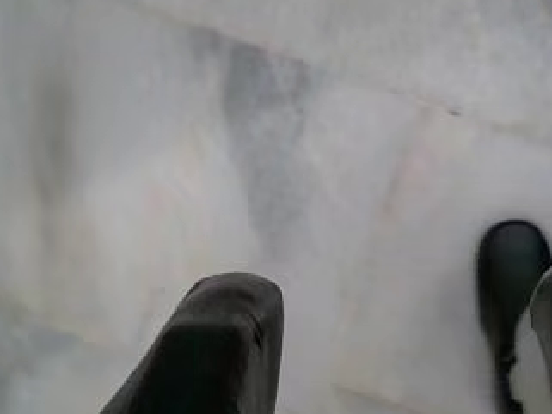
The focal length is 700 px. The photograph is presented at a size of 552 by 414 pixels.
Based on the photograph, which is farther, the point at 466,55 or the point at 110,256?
the point at 110,256

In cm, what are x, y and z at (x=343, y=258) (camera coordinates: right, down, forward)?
(6.1, 4.8, 63.7)

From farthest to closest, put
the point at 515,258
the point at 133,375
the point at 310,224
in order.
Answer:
1. the point at 310,224
2. the point at 515,258
3. the point at 133,375

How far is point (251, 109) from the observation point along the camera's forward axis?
25.68 inches

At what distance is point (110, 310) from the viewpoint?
2.280ft

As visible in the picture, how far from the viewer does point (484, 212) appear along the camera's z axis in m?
0.605

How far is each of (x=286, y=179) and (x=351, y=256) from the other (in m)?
0.093

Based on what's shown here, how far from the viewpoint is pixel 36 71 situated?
0.702 meters

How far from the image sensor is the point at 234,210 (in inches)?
26.00

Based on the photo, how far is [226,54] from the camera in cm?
65.6

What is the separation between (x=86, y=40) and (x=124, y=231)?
18.1 cm

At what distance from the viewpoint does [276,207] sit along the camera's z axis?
651 mm

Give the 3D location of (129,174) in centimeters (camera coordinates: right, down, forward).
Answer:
(-13.6, -2.9, 68.4)

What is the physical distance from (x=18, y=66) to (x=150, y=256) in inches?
8.67

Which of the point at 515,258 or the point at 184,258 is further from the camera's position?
the point at 184,258

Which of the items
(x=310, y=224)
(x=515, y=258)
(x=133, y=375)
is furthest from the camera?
(x=310, y=224)

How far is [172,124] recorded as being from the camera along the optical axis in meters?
0.672

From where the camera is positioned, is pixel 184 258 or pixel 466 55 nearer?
pixel 466 55

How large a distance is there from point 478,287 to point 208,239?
25.4 centimetres

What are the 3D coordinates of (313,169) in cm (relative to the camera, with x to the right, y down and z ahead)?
(3.5, -3.4, 64.1)

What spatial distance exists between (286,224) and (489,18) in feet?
0.838

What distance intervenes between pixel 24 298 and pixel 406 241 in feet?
1.246

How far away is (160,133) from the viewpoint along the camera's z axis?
2.214ft
